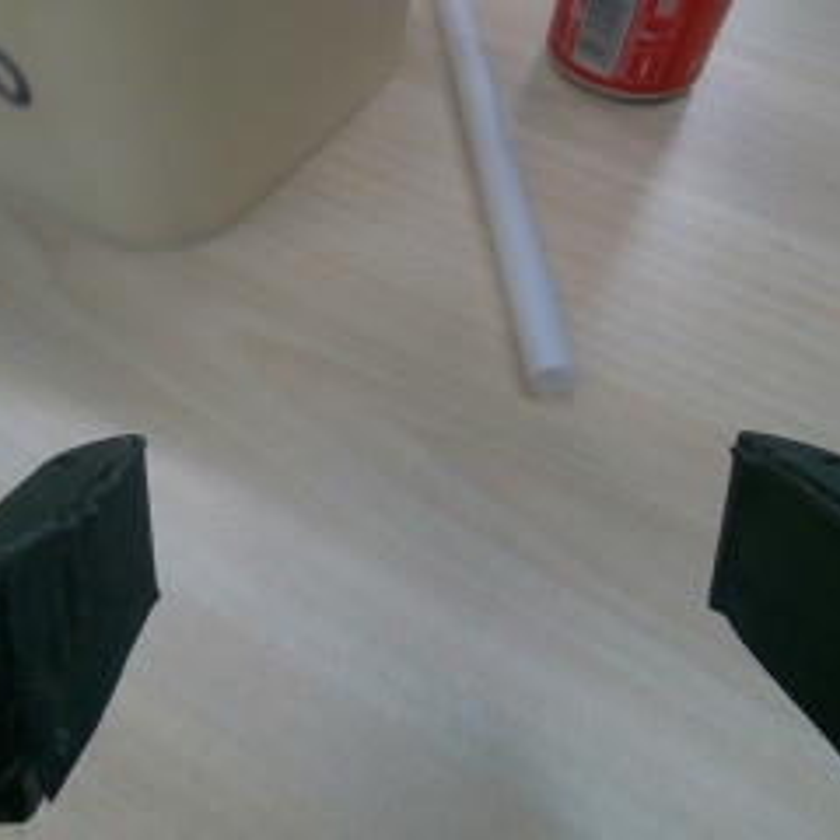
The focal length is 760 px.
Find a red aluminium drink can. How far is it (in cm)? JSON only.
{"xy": [628, 43], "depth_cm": 24.6}
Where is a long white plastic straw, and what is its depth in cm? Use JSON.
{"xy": [547, 358], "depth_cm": 19.3}
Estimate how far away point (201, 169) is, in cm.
19.8
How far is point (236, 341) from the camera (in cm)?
19.8
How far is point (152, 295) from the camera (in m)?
0.20
